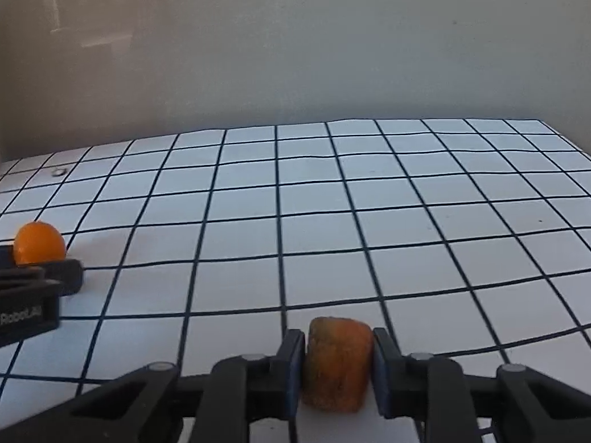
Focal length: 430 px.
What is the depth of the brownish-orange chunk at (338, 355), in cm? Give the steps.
Physical size ≈ 3.0 cm
Endpoints: (331, 411), (343, 318)
Apparent size = sqrt((343 - 331)^2 + (411 - 318)^2) = 94 px
Distance from the camera = focal length * physical size / apparent size = 430 * 3.0 / 94 = 13.7 cm
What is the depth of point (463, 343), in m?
0.185
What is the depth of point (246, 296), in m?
0.211
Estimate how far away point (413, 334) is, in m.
0.191
